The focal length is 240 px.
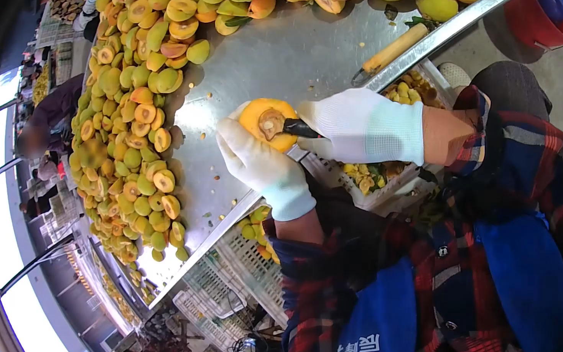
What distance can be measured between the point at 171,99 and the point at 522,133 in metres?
0.677

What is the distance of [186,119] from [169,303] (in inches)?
85.44

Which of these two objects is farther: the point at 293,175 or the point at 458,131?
the point at 293,175

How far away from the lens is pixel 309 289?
0.966 feet

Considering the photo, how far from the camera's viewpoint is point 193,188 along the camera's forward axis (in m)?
0.595

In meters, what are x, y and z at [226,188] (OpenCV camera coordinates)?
(-0.126, 0.027, 0.528)

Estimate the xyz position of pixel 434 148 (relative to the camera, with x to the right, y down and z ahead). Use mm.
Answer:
(137, -28, 180)

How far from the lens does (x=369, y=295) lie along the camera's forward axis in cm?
23.6

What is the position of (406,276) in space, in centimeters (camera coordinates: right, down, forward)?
(13.1, 10.8, 20.9)

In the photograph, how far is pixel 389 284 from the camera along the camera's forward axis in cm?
22.0

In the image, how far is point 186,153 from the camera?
568 millimetres

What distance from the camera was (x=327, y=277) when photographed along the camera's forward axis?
29.8 centimetres

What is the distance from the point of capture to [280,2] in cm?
34.0

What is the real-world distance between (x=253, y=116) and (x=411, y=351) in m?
0.284

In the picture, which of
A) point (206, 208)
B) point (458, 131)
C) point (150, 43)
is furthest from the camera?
point (206, 208)

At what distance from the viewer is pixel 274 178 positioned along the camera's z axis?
0.827 ft

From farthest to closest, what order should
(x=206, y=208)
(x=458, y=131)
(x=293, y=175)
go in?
(x=206, y=208) → (x=293, y=175) → (x=458, y=131)

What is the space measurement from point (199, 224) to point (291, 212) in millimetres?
451

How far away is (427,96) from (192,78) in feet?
1.769

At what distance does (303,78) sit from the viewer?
0.367 metres

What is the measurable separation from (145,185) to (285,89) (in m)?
0.490

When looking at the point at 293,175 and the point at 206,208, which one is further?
the point at 206,208
